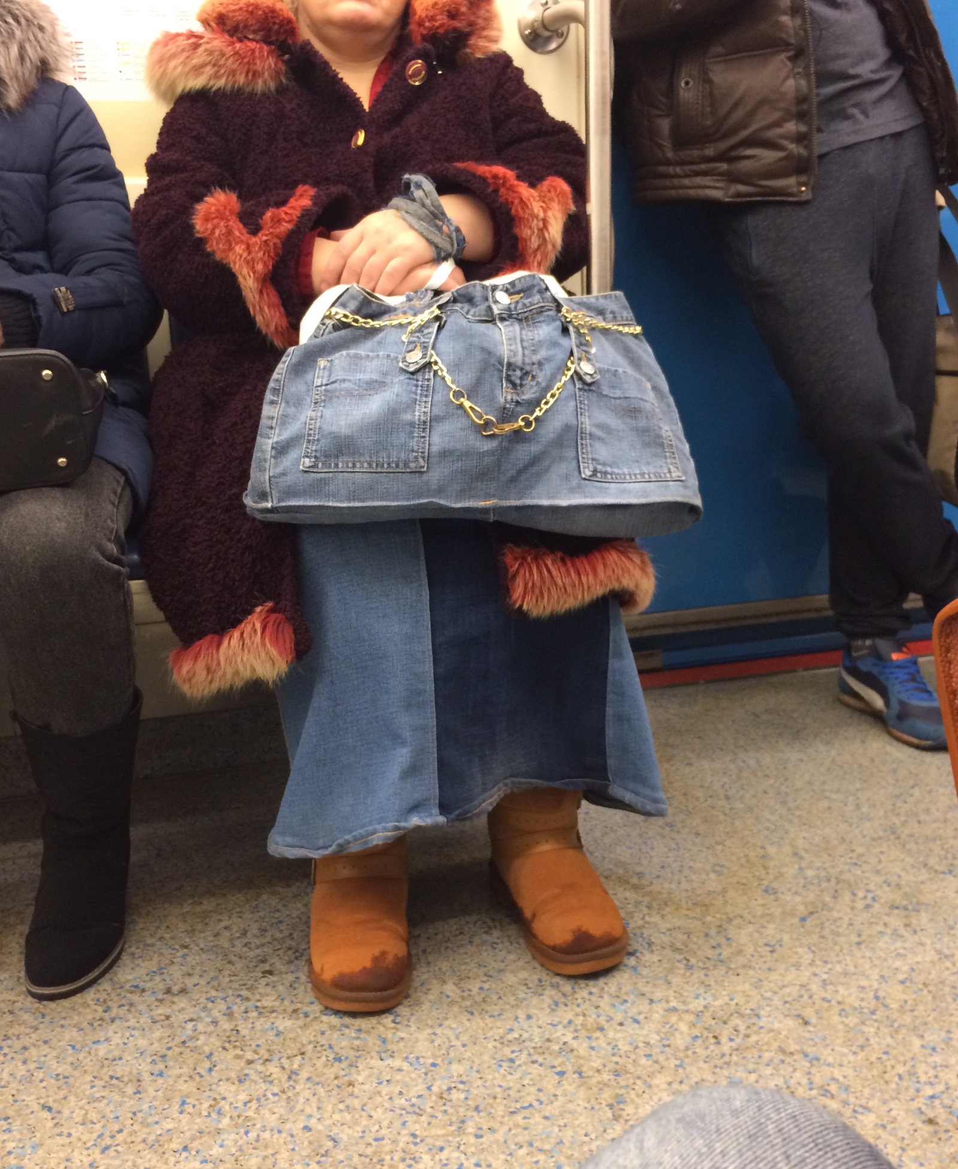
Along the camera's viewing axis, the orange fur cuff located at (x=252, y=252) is 1.539m out.
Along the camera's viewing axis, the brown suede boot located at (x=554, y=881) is 1.635m out.
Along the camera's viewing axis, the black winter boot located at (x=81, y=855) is 1.615m out.
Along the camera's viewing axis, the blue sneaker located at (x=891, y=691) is 2.175m out.
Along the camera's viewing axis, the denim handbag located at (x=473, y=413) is 1.436m out.
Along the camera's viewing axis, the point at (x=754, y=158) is 1.961m out.
